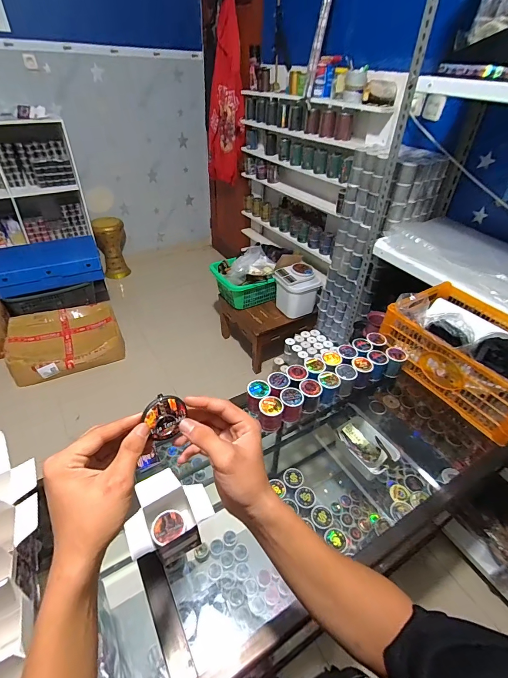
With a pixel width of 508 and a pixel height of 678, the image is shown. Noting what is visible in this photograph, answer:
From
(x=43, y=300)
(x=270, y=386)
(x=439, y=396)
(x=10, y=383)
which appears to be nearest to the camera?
(x=270, y=386)

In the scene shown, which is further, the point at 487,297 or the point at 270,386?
the point at 487,297

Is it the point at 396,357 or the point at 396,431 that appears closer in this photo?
the point at 396,357

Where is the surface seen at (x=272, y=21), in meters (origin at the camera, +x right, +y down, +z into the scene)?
(0.100, -1.717, 1.768)

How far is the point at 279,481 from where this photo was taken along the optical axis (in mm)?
888

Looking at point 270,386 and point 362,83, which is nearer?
point 270,386

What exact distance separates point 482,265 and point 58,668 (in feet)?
4.778

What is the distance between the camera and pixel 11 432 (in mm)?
1715

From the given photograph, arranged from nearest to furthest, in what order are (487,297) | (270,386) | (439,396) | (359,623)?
(359,623) < (270,386) < (439,396) < (487,297)

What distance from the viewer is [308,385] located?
0.787m

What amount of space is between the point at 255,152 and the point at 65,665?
2.370 m

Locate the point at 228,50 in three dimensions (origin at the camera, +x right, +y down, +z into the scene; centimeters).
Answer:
(-16.8, -186.8, 211.5)

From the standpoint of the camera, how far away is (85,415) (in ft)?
6.107

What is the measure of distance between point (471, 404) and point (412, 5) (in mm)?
1467

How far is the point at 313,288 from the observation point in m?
1.824

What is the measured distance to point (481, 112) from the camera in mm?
1176

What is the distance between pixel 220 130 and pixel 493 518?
2.723 metres

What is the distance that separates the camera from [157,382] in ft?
6.641

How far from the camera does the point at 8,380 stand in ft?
6.299

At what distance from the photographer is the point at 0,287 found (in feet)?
6.660

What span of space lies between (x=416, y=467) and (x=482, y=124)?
1.349 m

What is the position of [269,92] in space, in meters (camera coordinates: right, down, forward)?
(0.091, -1.413, 1.873)

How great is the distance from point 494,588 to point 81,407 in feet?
6.886
